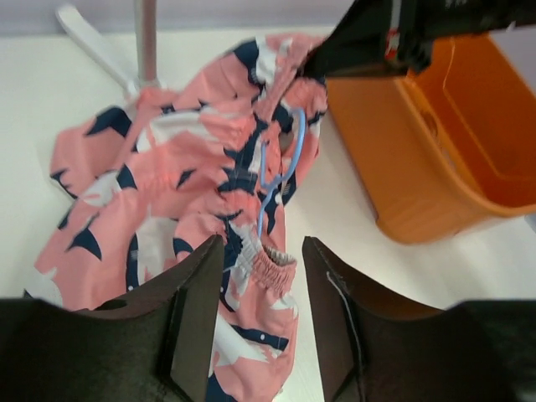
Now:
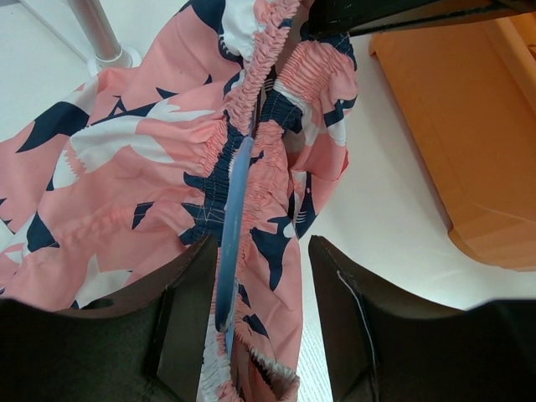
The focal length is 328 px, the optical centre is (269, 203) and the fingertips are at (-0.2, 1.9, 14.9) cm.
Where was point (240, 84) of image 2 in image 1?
[264, 97]
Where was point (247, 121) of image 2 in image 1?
[270, 116]
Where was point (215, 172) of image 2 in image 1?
[245, 147]
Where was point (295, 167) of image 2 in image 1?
[284, 155]
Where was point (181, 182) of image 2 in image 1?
[221, 153]
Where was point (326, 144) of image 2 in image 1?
[307, 137]
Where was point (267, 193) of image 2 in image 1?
[268, 169]
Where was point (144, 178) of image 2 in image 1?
[190, 153]
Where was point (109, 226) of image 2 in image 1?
[161, 185]
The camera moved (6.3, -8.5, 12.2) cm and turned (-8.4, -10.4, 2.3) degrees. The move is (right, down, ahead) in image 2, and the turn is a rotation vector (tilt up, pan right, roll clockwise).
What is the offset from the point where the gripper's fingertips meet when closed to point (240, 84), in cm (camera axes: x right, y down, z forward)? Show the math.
In image 1: (264, 97)
Lens distortion: small
Corrected for the turn = (264, 97) rotated by (8.4, 10.4, -2.3) degrees = (320, 38)
Parallax in x = 320 - 240 = 80 px
Pixels from centre = 320 - 269 = 51 px
Depth = (focal length · move right - pixels from centre · move ahead) / parallax = (328 · 6.3 - 51 · 12.2) / 80 = (2066.4 - 622.2) / 80 = 1444.2 / 80 = 18.1 cm
Right of the camera = (x - centre x) · depth / focal length = (240 - 269) · 18.1 / 328 = -1.6 cm
Down from the camera = (y - centre y) · depth / focal length = (84 - 203) · 18.1 / 328 = -6.6 cm
From the fingertips = (right, down, depth) - fingertips = (-1.6, -6.6, 18.1) - (-0.2, 1.9, 14.9) = (-1.4, -8.5, 3.2) cm
Between the fingers? no
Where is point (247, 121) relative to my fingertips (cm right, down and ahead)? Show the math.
In image 1: (270, 116)
Lens distortion: small
Corrected for the turn = (270, 116) rotated by (8.4, 10.4, -2.3) degrees = (327, 59)
Parallax in x = 327 - 247 = 80 px
Pixels from centre = 327 - 269 = 58 px
Depth = (focal length · move right - pixels from centre · move ahead) / parallax = (328 · 6.3 - 58 · 12.2) / 80 = (2066.4 - 707.6) / 80 = 1358.8 / 80 = 17.0 cm
Right of the camera = (x - centre x) · depth / focal length = (247 - 269) · 17.0 / 328 = -1.1 cm
Down from the camera = (y - centre y) · depth / focal length = (121 - 203) · 17.0 / 328 = -4.2 cm
From the fingertips = (right, down, depth) - fingertips = (-1.1, -4.2, 17.0) - (-0.2, 1.9, 14.9) = (-0.9, -6.1, 2.1) cm
Between the fingers? no
